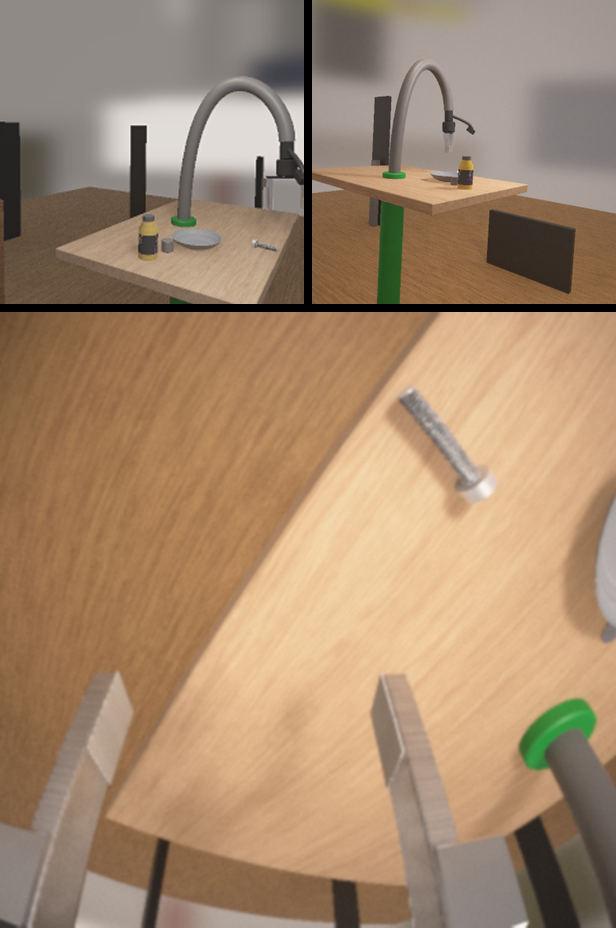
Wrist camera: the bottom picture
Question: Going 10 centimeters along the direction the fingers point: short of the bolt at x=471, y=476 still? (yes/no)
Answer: no

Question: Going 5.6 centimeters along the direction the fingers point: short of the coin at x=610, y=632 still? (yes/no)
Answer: yes

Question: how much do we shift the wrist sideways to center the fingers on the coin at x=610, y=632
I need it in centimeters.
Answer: right 29.7 centimeters

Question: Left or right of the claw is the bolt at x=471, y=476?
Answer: right

